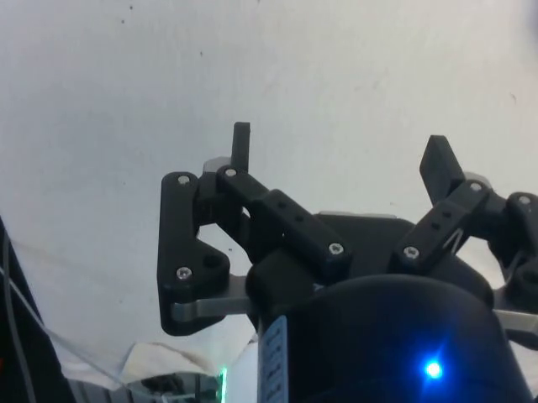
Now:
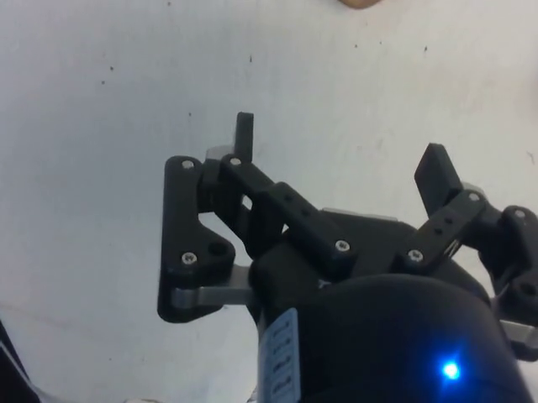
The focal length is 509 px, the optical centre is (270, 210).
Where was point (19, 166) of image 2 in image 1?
[43, 104]
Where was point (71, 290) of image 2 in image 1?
[86, 230]
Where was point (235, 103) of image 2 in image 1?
[244, 43]
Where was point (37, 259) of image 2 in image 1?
[55, 199]
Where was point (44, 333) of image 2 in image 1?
[60, 275]
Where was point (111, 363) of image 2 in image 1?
[121, 306]
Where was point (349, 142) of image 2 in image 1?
[347, 83]
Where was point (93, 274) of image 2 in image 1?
[108, 214]
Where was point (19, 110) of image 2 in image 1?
[45, 48]
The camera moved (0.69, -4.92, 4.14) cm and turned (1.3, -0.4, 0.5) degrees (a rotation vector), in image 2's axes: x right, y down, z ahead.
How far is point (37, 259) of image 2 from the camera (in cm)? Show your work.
In image 1: (55, 199)
Lens distortion: small
Without the rotation = (55, 199) rotated by (-1.3, 0.4, -0.5) degrees = (59, 212)
Shift in y = 212 - 259 = -47 px
Pixels from centre = 212 - 210 = 2 px
Depth = (focal length * move down - pixels from centre * move ahead) / shift = (509 * (-4.92) - 2 * 4.14) / (-47) = (-2504.28 - 8.28) / (-47) = -2512.56 / (-47) = 53.5 cm
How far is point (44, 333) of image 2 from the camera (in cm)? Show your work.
In image 1: (60, 275)
Lens distortion: small
Without the rotation = (60, 275) rotated by (-1.3, 0.4, -0.5) degrees = (64, 288)
Shift in y = 288 - 333 = -45 px
Pixels from centre = 288 - 210 = 78 px
Depth = (focal length * move down - pixels from centre * move ahead) / shift = (509 * (-4.92) - 78 * 4.14) / (-45) = (-2504.28 - 322.92) / (-45) = -2827.2 / (-45) = 62.8 cm
